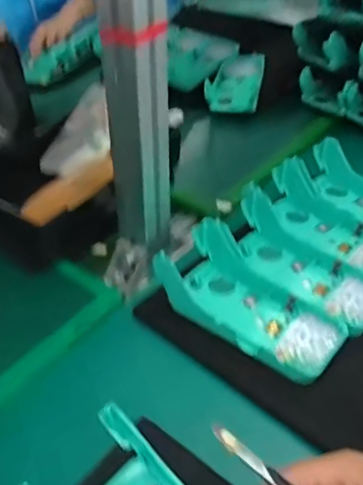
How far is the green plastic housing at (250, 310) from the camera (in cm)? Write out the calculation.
Edges: (152, 266), (332, 359)
Real span ~ 18.9 cm
Apparent span = sqrt((332 - 152)**2 + (359 - 266)**2) = 203 px
Focal length ~ 480 px
Depth = focal length * real span / apparent span = 480 * 18.9 / 203 = 44.7 cm
